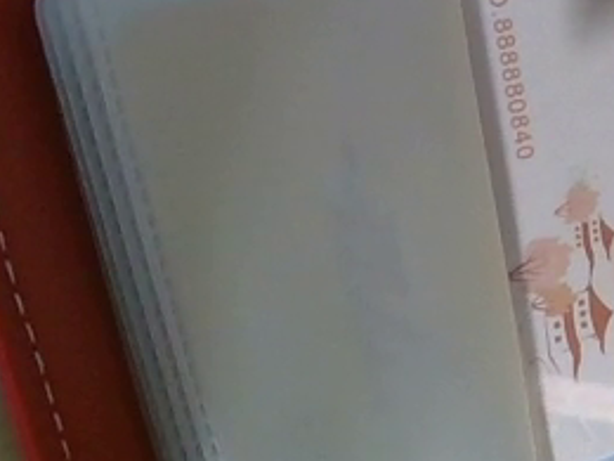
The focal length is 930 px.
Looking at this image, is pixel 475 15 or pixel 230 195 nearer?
pixel 230 195

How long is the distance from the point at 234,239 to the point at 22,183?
20 mm

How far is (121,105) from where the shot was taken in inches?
3.24

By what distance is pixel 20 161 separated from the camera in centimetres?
8.5

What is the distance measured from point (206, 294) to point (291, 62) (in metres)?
0.025

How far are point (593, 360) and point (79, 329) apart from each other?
81mm

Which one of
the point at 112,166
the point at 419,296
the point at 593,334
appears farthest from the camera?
the point at 593,334

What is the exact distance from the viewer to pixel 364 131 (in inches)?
4.00

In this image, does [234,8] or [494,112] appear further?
[494,112]

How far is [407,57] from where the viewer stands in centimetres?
10.6

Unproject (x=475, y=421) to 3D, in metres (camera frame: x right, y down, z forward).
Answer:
(0.022, 0.024, 0.117)

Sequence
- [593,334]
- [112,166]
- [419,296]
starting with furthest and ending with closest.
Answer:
1. [593,334]
2. [419,296]
3. [112,166]

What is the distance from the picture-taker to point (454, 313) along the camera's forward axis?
0.113 metres

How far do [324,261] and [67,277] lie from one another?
26 millimetres

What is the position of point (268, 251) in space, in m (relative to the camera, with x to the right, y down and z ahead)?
(-0.004, 0.002, 0.093)

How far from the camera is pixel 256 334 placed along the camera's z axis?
9.2 cm

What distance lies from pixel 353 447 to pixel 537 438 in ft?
0.137

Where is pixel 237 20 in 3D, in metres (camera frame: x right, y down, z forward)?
(-0.007, -0.020, 0.090)

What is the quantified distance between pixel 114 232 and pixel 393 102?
0.036 meters

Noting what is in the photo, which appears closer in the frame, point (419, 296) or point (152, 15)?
point (152, 15)

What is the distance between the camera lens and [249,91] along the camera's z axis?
9.1 cm

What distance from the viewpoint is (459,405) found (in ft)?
0.375

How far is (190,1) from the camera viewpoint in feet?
0.284
